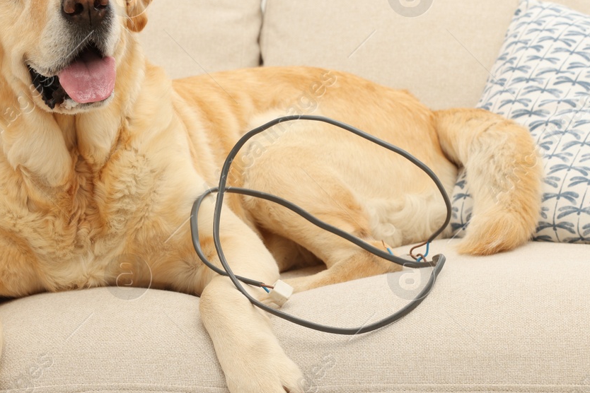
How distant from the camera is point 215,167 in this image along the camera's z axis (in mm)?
1621

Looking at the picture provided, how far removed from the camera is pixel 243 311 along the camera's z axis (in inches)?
45.4

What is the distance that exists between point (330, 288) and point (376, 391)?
0.25m

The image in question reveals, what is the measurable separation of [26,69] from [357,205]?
2.24 ft

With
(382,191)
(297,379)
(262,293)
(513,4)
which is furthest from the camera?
(513,4)

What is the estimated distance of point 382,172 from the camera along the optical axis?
65.5 inches

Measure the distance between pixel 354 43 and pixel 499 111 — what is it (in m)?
0.43

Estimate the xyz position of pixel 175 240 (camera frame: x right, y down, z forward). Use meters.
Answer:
(-0.21, 0.08, 1.38)

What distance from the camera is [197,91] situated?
1.75m

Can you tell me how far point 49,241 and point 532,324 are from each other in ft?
2.62

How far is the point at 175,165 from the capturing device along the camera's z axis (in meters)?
1.41

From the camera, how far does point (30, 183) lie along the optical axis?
134 cm

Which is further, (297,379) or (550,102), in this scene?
(550,102)

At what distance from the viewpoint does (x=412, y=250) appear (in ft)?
4.54

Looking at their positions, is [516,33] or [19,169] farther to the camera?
[516,33]

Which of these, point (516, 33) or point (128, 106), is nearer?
point (128, 106)

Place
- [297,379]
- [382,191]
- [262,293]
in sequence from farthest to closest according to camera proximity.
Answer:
1. [382,191]
2. [262,293]
3. [297,379]

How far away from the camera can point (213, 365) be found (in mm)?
1102

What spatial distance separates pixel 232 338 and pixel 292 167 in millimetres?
538

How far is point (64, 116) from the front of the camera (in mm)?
1391

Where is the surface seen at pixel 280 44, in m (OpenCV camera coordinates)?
(-0.04, -0.41, 2.04)

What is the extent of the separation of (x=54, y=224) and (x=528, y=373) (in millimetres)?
799

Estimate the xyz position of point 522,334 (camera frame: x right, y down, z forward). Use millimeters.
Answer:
(318, 192, 1118)
